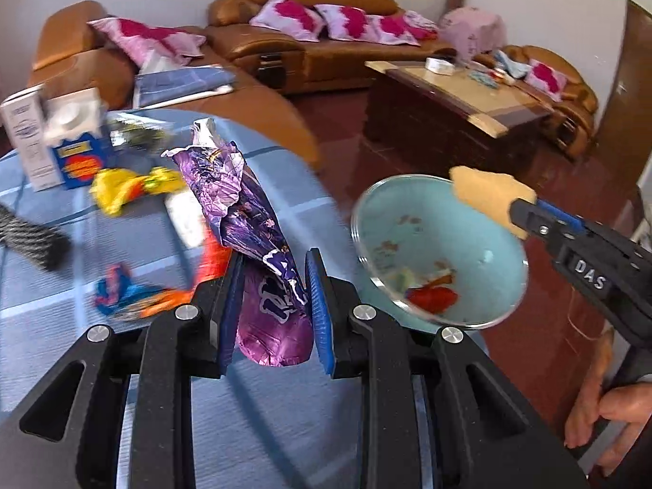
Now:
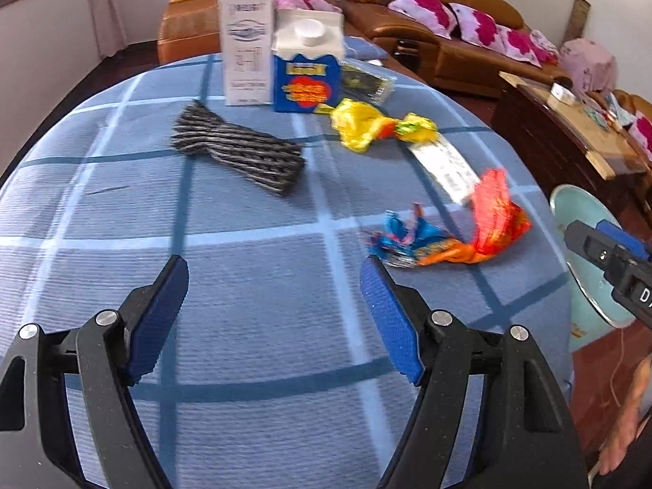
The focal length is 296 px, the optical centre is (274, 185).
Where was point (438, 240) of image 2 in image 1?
[146, 295]
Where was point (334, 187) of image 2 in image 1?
[90, 254]
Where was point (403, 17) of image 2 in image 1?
[265, 31]
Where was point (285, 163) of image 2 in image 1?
[42, 246]
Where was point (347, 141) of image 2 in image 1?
[104, 209]
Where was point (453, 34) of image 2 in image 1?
[321, 35]
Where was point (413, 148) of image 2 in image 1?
[166, 199]
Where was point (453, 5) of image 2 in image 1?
[319, 7]
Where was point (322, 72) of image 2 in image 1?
[88, 147]
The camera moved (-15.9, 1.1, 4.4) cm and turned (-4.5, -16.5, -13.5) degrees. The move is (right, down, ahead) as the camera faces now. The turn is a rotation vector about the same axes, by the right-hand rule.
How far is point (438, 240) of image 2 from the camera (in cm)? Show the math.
Same point in image 1: (146, 295)
Lens distortion: too large to triangulate
Depth by eye ~ 17.3 cm
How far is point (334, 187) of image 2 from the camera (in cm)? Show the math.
Same point in image 1: (90, 254)
Lens distortion: too large to triangulate
Depth by eye ~ 23.8 cm
